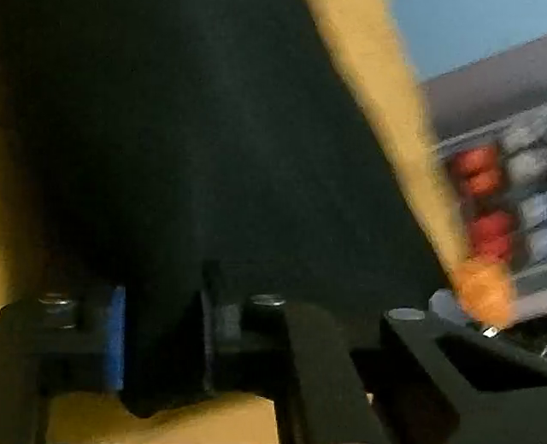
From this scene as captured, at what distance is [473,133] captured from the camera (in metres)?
2.095

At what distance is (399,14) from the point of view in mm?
1887

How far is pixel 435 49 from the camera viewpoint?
1838 millimetres

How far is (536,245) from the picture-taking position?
192.7 centimetres

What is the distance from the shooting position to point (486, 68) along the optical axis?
1813 millimetres

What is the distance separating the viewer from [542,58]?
71.21 inches

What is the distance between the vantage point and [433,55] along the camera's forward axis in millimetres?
1841
